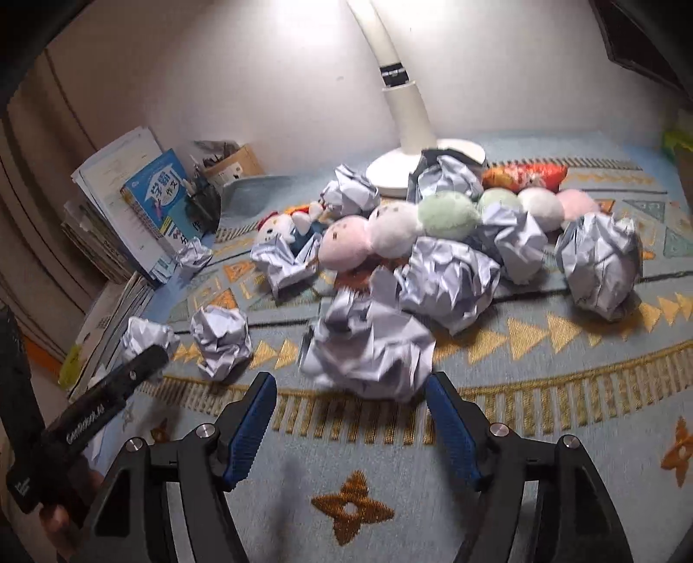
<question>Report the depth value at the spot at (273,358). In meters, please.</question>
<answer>Its depth is about 0.194 meters.</answer>
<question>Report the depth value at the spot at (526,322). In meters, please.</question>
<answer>Its depth is about 0.134 meters.</answer>
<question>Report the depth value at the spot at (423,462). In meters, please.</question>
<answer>Its depth is about 0.112 meters.</answer>
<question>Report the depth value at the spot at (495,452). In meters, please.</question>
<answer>Its depth is about 0.063 meters.</answer>
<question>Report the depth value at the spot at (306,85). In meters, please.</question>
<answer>Its depth is about 0.300 meters.</answer>
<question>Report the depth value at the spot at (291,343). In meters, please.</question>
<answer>Its depth is about 0.198 meters.</answer>
